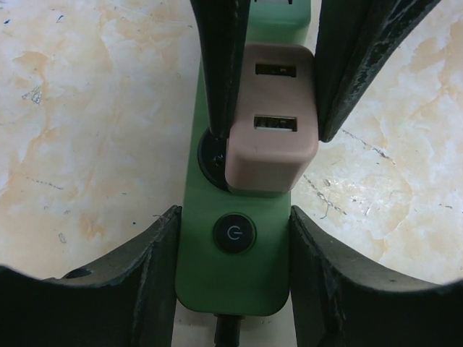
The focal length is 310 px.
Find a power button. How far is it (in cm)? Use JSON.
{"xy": [234, 229], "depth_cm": 12.4}
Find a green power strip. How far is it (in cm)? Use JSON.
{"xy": [230, 283], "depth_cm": 12.0}
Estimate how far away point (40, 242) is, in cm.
15.5
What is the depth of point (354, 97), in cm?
8.0
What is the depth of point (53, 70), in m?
0.187
